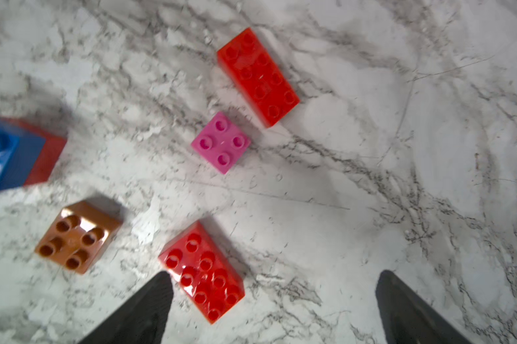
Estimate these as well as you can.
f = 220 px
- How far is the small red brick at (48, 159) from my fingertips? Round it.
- About 17 cm
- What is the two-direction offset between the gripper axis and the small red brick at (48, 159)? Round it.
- Left: 15 cm, up: 2 cm
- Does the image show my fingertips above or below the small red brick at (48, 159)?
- Below
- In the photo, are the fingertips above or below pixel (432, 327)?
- Above
